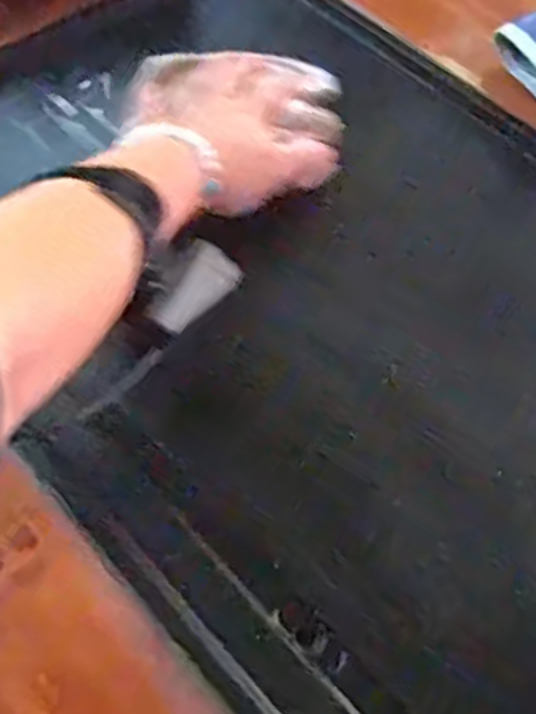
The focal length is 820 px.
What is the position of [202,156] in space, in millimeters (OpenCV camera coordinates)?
(-37, -116, 470)

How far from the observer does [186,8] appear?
661mm

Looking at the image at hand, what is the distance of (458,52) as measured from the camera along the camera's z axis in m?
0.723

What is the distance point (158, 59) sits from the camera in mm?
606

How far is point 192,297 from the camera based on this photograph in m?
0.415

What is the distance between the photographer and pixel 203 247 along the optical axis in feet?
1.465

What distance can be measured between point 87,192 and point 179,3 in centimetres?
35.7

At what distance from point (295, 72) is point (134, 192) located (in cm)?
23.1

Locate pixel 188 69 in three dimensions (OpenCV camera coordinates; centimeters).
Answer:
(-5.9, -21.5, 60.7)

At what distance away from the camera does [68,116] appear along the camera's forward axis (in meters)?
0.620

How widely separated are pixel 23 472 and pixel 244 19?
0.424 m

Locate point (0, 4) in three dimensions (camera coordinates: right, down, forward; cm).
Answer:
(-21.1, -28.1, 65.7)

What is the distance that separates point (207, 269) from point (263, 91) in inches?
7.72

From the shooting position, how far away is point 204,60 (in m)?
0.606

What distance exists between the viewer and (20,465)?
17.27 inches

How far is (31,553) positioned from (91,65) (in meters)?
0.385

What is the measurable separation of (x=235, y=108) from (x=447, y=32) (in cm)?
28.7

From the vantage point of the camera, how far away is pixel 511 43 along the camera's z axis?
0.567m
